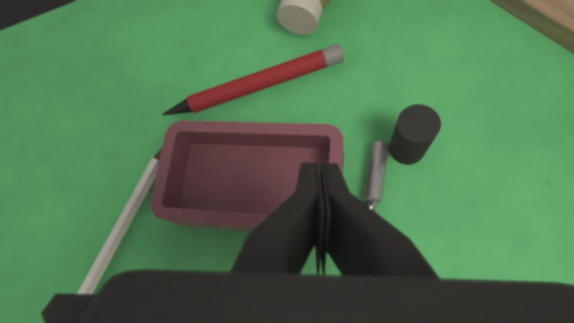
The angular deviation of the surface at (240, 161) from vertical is 90°.
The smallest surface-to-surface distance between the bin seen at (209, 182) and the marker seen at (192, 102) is 1.8 cm.
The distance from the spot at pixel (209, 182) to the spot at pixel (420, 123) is 13.8 cm.
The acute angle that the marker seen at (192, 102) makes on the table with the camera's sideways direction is 16°.
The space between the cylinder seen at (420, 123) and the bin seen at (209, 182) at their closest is 3.0 cm.
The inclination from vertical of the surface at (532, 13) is 0°.
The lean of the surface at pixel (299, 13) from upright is 0°.
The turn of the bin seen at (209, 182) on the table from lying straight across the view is 6°.
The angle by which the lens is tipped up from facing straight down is 20°.
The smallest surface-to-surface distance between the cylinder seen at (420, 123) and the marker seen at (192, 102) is 6.5 cm.
